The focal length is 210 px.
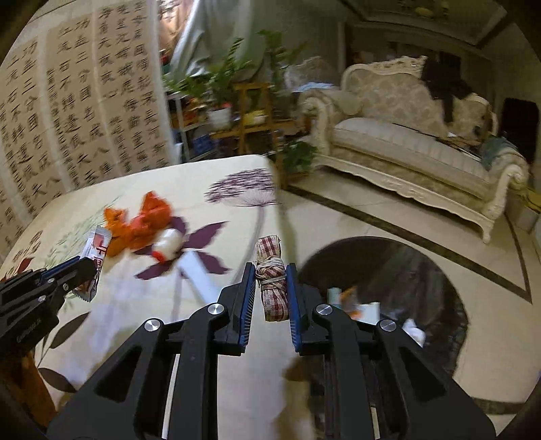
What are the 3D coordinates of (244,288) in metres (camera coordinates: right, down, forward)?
(-0.012, 0.033, 0.094)

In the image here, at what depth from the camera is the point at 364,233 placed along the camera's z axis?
112.3 cm

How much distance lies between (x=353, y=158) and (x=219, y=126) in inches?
38.03

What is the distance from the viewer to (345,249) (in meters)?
0.33

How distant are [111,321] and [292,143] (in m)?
1.54

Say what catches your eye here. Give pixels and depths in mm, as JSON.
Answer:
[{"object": "white strip", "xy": [200, 278], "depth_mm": 187}, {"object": "black-lined trash bin", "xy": [423, 271], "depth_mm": 275}, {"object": "little white bottle", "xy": [167, 249], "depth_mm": 209}]

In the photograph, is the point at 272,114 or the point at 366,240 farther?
the point at 272,114

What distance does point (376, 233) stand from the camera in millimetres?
1121

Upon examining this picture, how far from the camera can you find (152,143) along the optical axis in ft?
3.06

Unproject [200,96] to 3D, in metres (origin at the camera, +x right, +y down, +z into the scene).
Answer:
(-0.436, -0.754, 1.080)

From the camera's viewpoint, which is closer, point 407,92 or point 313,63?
point 407,92

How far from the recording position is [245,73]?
127.1 cm

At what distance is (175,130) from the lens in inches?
46.11

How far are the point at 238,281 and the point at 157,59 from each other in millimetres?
1164

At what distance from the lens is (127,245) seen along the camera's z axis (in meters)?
0.23

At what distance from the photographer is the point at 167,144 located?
39.59 inches

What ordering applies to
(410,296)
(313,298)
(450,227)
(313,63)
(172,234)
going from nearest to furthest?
(313,298), (172,234), (410,296), (450,227), (313,63)

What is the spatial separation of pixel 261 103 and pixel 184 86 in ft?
1.65
